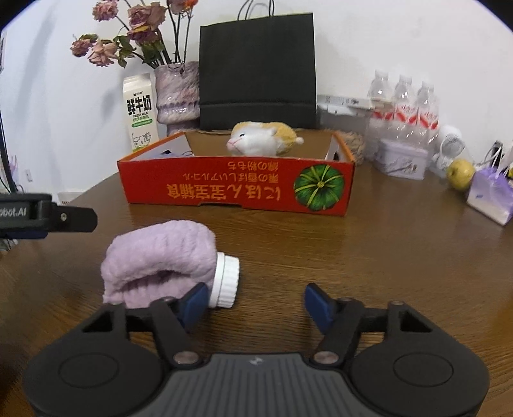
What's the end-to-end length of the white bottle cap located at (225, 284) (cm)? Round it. About 4 cm
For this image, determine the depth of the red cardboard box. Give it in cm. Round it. About 26 cm
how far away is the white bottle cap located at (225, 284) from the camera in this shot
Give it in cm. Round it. About 16 cm
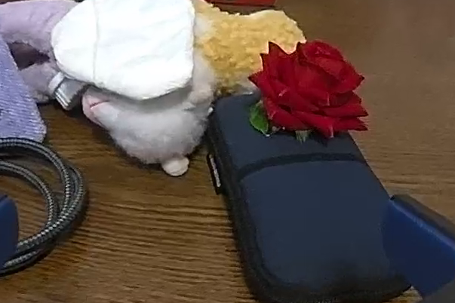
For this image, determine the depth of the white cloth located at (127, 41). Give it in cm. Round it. About 29 cm
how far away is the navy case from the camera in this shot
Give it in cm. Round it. About 22 cm
